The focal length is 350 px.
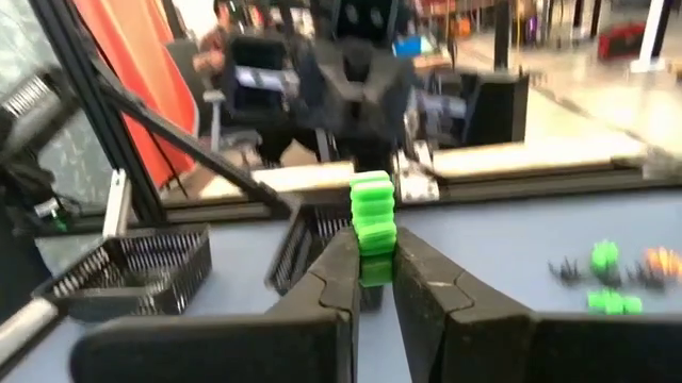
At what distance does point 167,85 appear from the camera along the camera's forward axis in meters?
2.721

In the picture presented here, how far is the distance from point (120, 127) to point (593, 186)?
625 mm

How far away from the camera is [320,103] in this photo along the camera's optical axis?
0.792 ft

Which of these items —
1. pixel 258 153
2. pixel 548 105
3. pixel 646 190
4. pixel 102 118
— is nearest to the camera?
pixel 646 190

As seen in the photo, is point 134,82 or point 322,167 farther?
point 134,82

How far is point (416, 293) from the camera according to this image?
7.8cm

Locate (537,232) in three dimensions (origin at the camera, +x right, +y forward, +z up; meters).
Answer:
(0.222, 0.387, -0.047)

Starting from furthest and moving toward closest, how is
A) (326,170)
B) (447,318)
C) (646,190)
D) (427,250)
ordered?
(326,170) > (646,190) > (427,250) > (447,318)

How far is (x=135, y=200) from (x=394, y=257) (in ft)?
1.771

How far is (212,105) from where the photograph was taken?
2.130m

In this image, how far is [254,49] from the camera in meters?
0.249

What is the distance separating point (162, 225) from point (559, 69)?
4.467 meters

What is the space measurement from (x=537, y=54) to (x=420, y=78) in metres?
4.981

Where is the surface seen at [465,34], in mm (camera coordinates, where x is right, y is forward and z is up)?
(1523, 4200, 1909)

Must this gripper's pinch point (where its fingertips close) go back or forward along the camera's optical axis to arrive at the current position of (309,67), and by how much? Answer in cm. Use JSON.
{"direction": "forward", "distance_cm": 13.0}

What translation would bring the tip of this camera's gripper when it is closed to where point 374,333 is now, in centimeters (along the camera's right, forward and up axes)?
(2.0, 19.6, -10.7)

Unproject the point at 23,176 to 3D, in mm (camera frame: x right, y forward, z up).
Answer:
(-520, 565, 25)

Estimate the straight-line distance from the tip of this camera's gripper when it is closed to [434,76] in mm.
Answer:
192

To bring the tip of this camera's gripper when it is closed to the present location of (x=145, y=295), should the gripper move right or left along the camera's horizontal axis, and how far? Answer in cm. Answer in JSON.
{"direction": "left", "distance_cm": 19.7}

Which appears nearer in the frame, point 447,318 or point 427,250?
point 447,318

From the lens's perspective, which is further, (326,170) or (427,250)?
(326,170)

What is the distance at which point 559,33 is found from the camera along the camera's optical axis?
13.834 feet

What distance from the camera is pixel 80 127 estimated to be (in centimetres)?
212.5

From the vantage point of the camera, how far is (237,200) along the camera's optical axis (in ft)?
1.818

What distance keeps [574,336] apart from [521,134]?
256.0cm

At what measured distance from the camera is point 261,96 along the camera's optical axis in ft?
0.857

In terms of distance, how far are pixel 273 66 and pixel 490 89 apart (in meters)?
2.223
